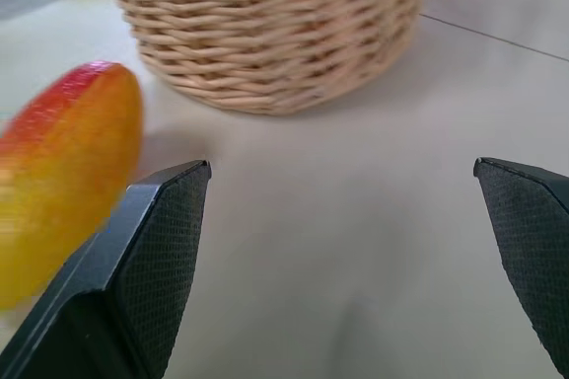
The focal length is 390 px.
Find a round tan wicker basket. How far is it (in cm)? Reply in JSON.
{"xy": [267, 27], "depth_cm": 18.8}
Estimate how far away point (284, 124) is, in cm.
22.7
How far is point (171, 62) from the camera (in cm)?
22.8
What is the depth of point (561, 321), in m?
0.069
